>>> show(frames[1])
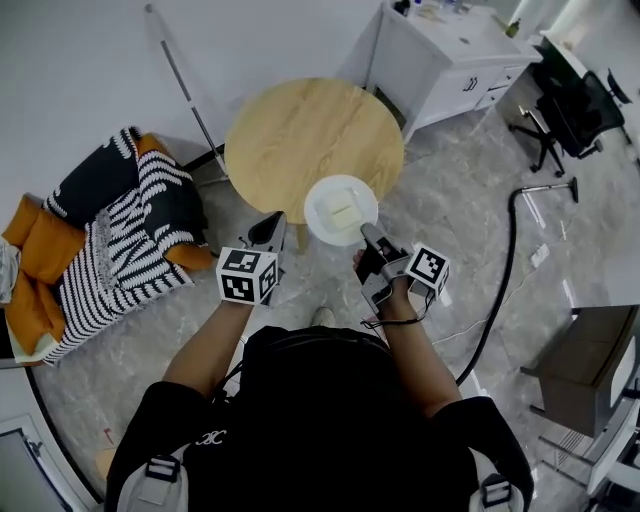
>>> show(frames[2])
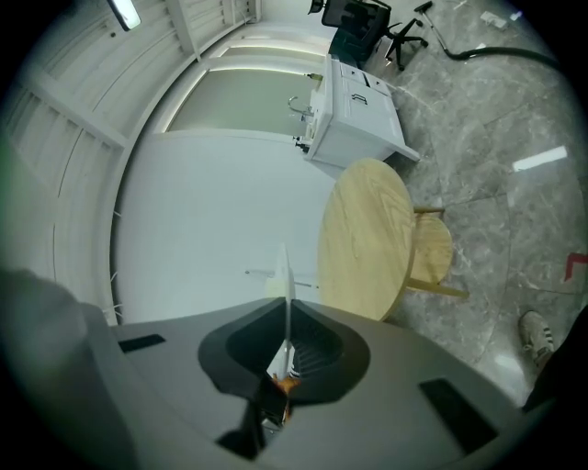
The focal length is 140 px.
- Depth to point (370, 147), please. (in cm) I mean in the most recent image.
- 81.3 cm
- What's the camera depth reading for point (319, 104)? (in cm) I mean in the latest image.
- 97.6 cm
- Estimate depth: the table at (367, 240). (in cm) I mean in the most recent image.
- 32.8 cm
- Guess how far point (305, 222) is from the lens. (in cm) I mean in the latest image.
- 108.1 cm
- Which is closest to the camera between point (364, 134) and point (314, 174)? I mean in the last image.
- point (364, 134)
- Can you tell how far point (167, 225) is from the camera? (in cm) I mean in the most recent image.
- 95.0 cm
